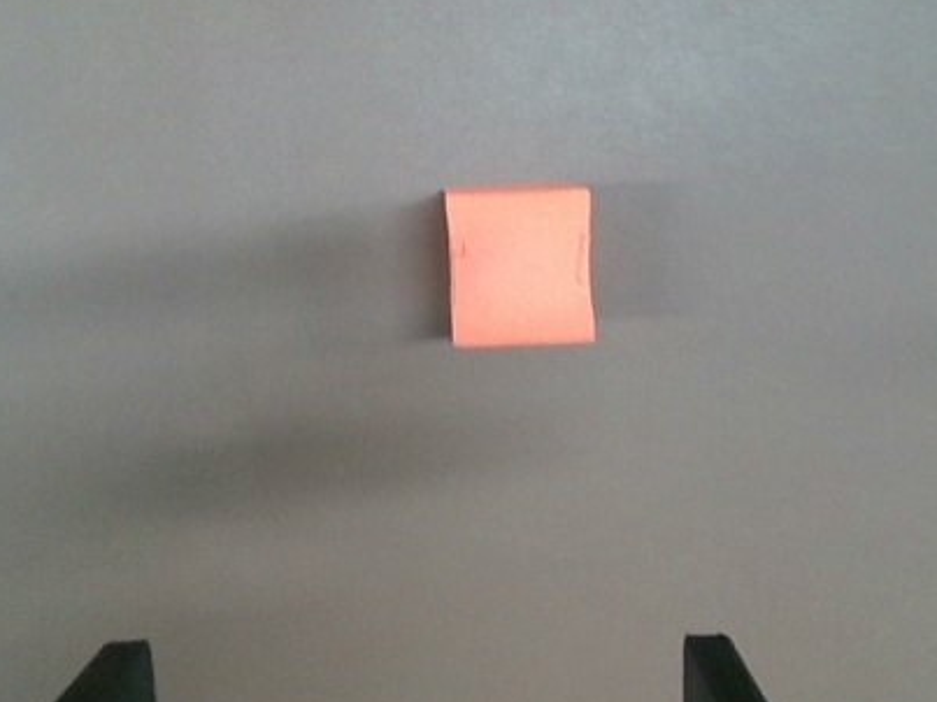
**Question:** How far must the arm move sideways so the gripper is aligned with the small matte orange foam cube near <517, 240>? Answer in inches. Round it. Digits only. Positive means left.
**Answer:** -1

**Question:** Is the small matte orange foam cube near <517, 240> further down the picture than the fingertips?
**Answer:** no

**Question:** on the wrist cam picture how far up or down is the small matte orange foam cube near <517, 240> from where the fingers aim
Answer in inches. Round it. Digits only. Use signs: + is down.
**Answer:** -3

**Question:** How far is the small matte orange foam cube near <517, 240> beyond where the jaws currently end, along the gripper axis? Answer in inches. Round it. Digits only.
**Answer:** 9

